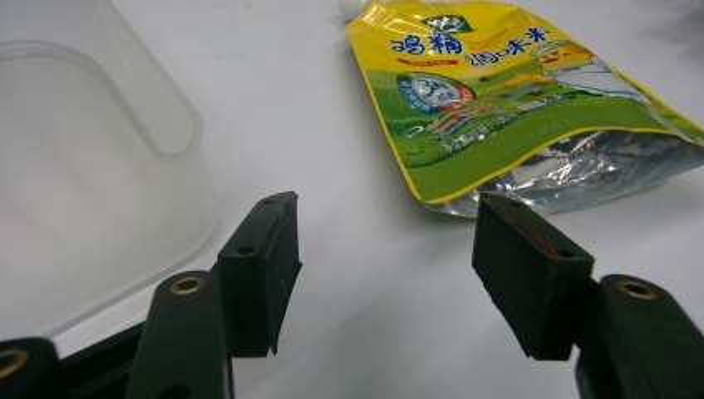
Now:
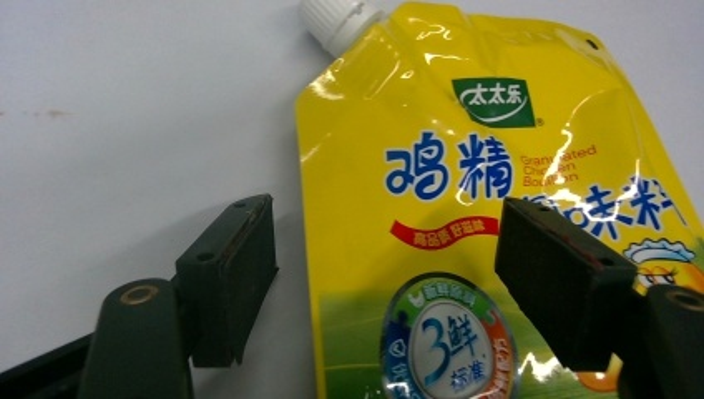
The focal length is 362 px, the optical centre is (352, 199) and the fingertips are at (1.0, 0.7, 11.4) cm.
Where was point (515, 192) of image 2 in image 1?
[465, 51]
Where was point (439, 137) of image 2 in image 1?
[416, 35]
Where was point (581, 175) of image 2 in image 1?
[502, 40]
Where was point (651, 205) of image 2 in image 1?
[540, 34]
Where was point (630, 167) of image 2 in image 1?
[526, 27]
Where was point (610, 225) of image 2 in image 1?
[520, 48]
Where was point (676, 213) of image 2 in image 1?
[555, 33]
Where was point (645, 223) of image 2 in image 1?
[538, 41]
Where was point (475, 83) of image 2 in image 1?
[433, 18]
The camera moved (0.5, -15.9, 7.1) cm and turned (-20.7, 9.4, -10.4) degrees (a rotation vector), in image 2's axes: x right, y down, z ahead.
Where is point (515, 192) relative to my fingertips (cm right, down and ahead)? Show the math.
Same point in image 1: (465, 51)
Lens distortion: small
Corrected for the turn = (465, 51) rotated by (20.7, -9.4, 10.4) degrees = (463, -99)
Parallax in y = -99 − 192 = -291 px
Pixels from centre = -99 − 199 = -298 px
Depth = (focal length × move down − pixels from centre × move ahead) ÷ parallax = (362 × (-15.9) − (-298) × 7.1) ÷ (-291) = (-5755.8 − (-2115.8)) ÷ (-291) = -3640 ÷ (-291) = 12.5 cm
Right of the camera = (x − centre x) × depth ÷ focal length = (515 − 352) × 12.5 ÷ 362 = 5.6 cm
Down from the camera = (y − centre y) × depth ÷ focal length = (192 − 199) × 12.5 ÷ 362 = -0.2 cm
From the fingertips = (right, down, depth) − fingertips = (5.6, -0.2, 12.5) − (1.0, 0.7, 11.4) = (4.6, -0.9, 1.1) cm
Between the fingers? maybe
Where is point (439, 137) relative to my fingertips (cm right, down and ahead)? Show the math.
Same point in image 1: (416, 35)
Lens distortion: small
Corrected for the turn = (416, 35) rotated by (20.7, -9.4, 10.4) degrees = (414, -141)
Parallax in y = -141 − 137 = -278 px
Pixels from centre = -141 − 199 = -340 px
Depth = (focal length × move down − pixels from centre × move ahead) ÷ parallax = (362 × (-15.9) − (-340) × 7.1) ÷ (-278) = (-5755.8 − (-2414)) ÷ (-278) = -3341.8 ÷ (-278) = 12.0 cm
Right of the camera = (x − centre x) × depth ÷ focal length = (439 − 352) × 12.0 ÷ 362 = 2.9 cm
Down from the camera = (y − centre y) × depth ÷ focal length = (137 − 199) × 12.0 ÷ 362 = -2.1 cm
From the fingertips = (right, down, depth) − fingertips = (2.9, -2.1, 12.0) − (1.0, 0.7, 11.4) = (1.9, -2.8, 0.6) cm
Between the fingers? no
